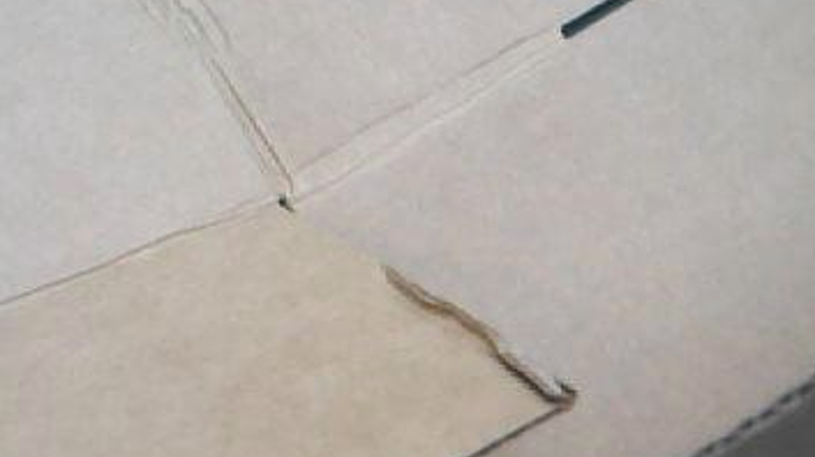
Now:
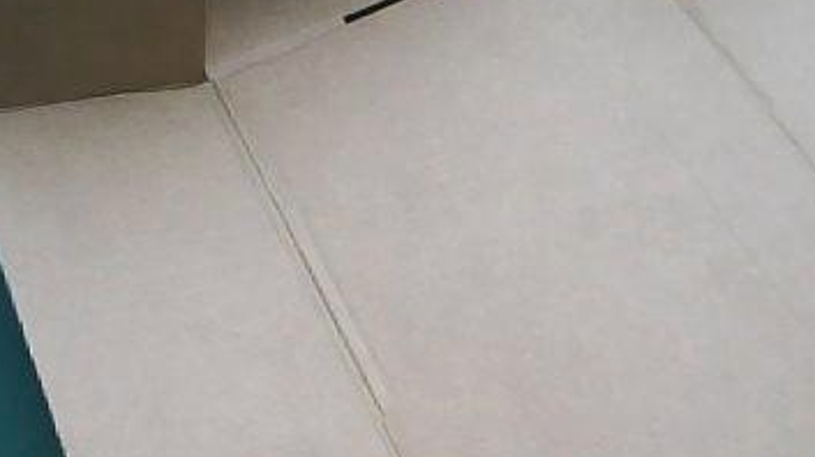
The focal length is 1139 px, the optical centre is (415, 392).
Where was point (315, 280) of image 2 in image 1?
out of view
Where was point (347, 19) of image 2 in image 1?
out of view
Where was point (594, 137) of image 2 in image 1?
out of view
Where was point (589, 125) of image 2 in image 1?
out of view
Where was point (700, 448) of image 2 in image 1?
out of view
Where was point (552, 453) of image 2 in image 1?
out of view
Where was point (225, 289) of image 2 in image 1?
out of view
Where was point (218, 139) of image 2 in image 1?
out of view
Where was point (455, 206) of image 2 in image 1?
out of view
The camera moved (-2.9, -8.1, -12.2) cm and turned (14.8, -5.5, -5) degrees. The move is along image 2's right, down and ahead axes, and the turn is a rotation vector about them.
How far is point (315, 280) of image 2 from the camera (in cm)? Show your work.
In image 1: out of view, so can't triangulate
Depth: about 41.0 cm
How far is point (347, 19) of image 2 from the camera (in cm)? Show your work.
In image 1: out of view, so can't triangulate
Depth: about 47.1 cm
